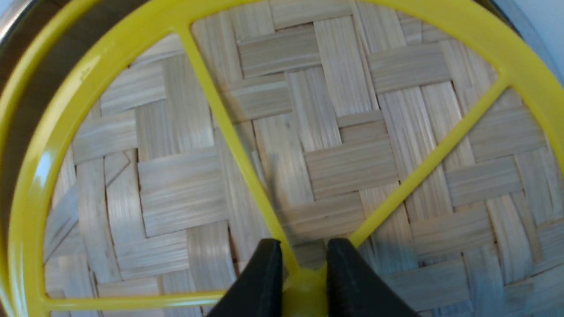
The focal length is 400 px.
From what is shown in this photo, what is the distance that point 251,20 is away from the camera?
5.19 inches

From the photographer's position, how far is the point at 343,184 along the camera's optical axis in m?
0.12

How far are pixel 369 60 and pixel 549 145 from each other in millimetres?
62

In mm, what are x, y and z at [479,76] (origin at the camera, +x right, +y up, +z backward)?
(60, 29, -129)

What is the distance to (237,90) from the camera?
131 mm

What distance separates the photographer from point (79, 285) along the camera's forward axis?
0.13 meters

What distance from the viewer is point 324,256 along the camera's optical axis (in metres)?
0.12

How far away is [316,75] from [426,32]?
0.04m

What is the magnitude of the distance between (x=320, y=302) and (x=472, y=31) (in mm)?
97

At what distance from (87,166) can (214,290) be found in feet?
0.19

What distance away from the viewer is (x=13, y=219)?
135mm

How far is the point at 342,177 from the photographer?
0.12m

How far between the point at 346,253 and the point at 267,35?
0.245 ft

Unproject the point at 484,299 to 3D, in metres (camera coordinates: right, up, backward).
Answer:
(0.059, -0.041, -0.123)

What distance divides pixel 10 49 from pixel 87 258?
0.256ft

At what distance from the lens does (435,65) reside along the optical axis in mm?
129

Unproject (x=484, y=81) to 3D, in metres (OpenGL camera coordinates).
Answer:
(0.062, 0.027, -0.128)

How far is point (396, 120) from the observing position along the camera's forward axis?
0.12m
